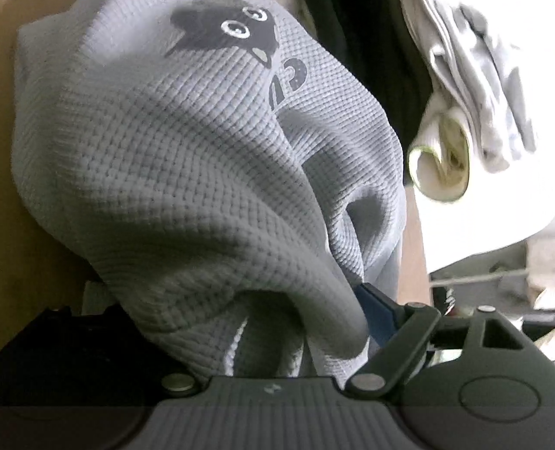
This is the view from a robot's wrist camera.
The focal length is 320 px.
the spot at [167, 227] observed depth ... 6.8 centimetres.
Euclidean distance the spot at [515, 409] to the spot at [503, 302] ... 152.0 centimetres.
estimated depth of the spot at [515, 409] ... 4.4 centimetres.
